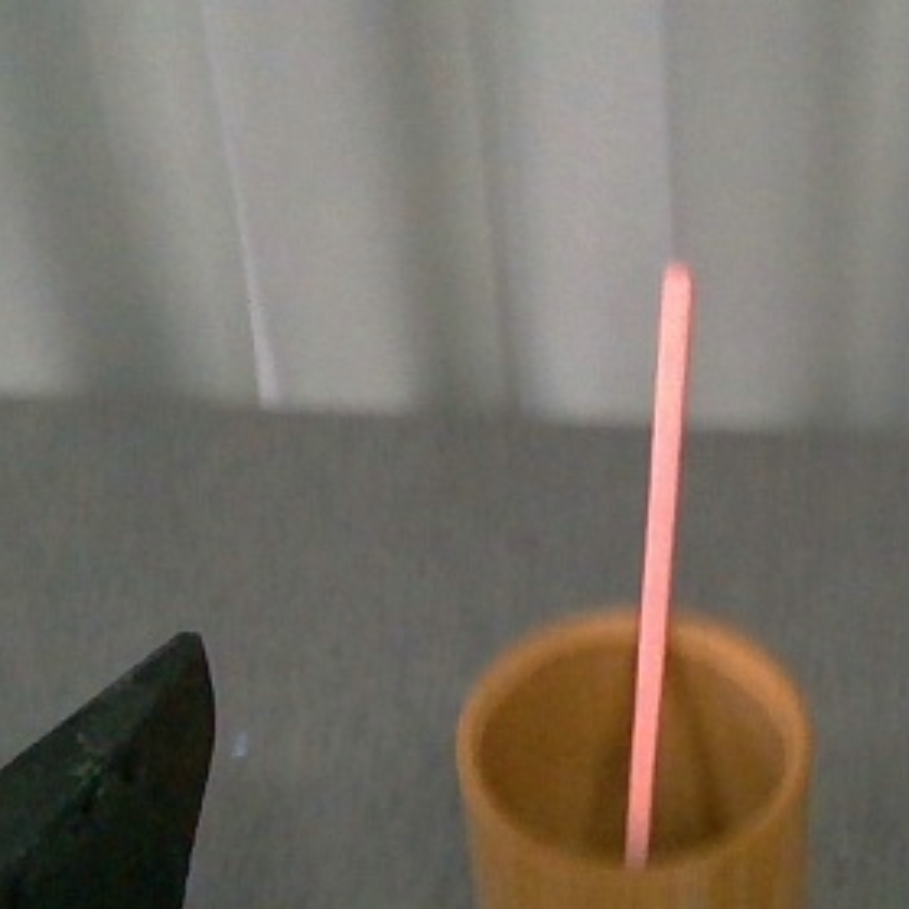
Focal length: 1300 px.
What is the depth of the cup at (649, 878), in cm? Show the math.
Actual span: about 7.2 cm
Opposite edges: (477, 878), (803, 878)
Span in pixels = 803 - 477 = 326 px
Depth = focal length * actual span / span in pixels = 1300 * 7.2 / 326 = 28.7 cm
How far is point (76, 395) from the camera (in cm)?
69.0
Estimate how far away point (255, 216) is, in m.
0.611
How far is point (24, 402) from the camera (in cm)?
68.2
